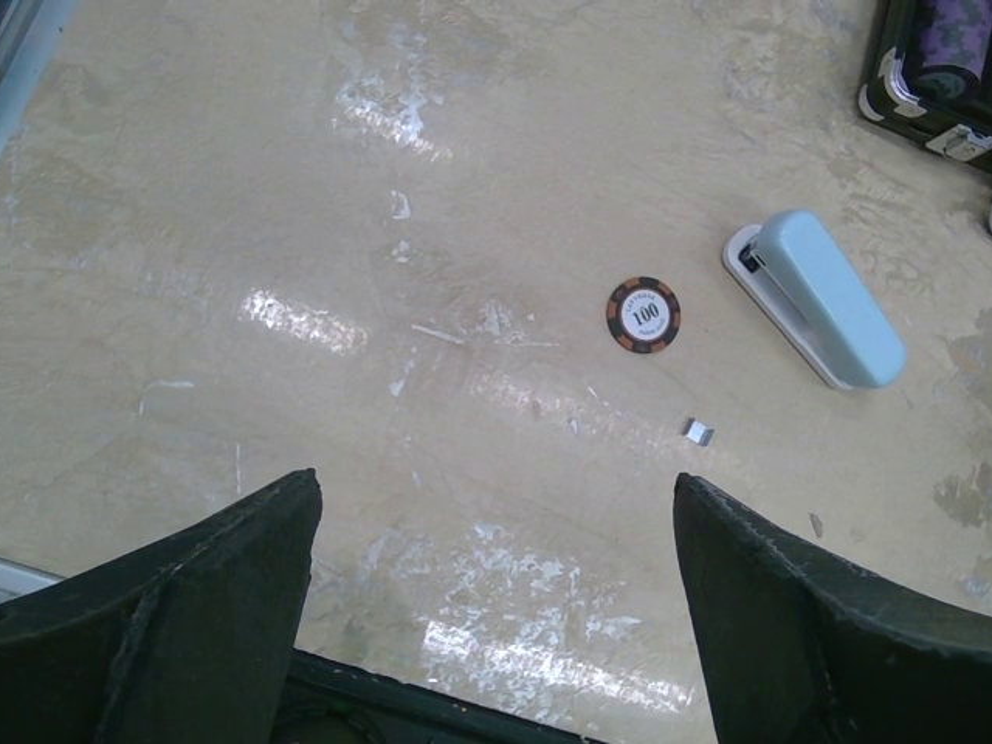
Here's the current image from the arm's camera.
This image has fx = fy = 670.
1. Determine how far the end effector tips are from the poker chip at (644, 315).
It's 21.4 centimetres.
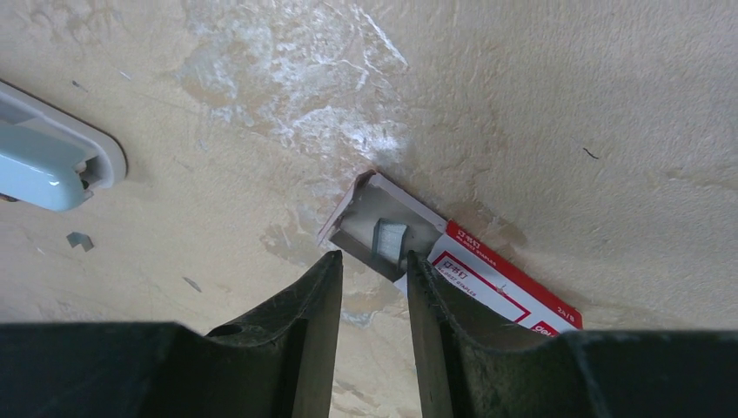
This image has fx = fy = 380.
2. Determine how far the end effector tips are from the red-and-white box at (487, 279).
It's 4.5 centimetres.
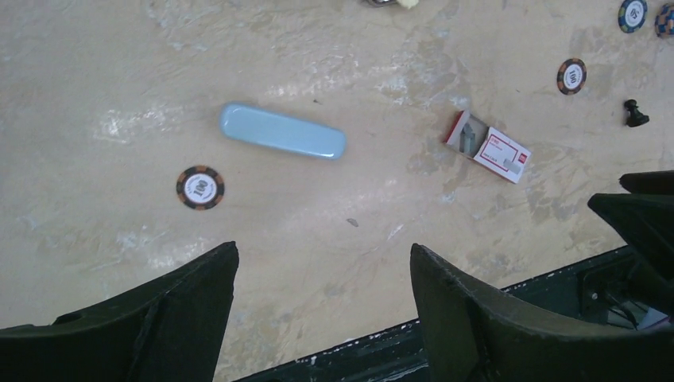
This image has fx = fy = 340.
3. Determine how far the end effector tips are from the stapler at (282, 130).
It's 14.5 centimetres.
